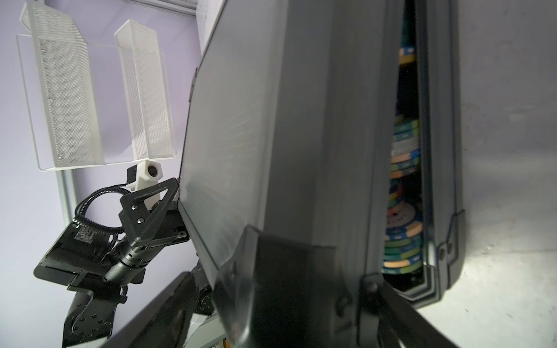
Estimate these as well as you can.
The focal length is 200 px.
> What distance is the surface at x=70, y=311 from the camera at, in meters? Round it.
Approximately 0.29 meters.
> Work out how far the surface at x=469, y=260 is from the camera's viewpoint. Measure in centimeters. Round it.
Approximately 13 centimeters.
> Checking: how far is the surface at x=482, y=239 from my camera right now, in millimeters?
Approximately 121 millimeters.
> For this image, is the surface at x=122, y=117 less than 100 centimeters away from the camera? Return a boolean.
True
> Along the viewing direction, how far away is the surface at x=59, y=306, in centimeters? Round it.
Approximately 56 centimeters.
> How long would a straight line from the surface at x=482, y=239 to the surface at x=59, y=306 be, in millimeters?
Approximately 931 millimeters.
